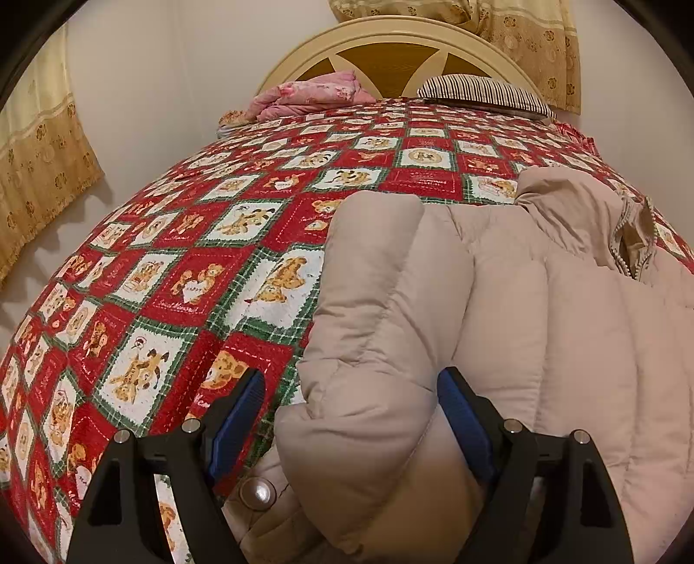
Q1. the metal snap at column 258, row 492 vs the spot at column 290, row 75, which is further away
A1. spot at column 290, row 75

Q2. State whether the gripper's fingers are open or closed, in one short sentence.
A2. The gripper's fingers are open, with a gap between them.

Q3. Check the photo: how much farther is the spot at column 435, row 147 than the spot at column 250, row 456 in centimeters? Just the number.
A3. 28.6

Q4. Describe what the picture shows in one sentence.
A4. A robot-style gripper with black and blue fingers is in front of a beige padded jacket on a bed with a teddy bear patterned cover, with a curved headboard, a striped pillow and floral curtains in the background.

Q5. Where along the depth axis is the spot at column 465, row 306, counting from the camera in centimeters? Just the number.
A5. 11.9

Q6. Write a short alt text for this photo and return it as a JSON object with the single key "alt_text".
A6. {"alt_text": "A beige quilted jacket lying on a bed with a red, white and green teddy bear patchwork cover, seen between two black gripper fingers."}

